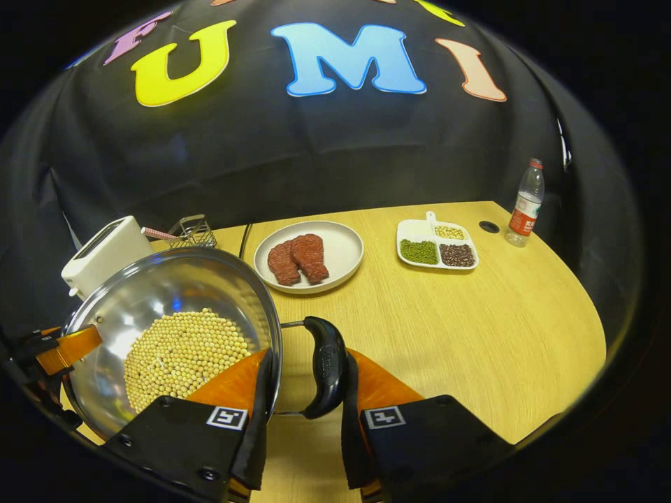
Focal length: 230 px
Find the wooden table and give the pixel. (485, 327)
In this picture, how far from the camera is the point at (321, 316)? around 33.1 cm
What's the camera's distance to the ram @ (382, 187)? not in this picture
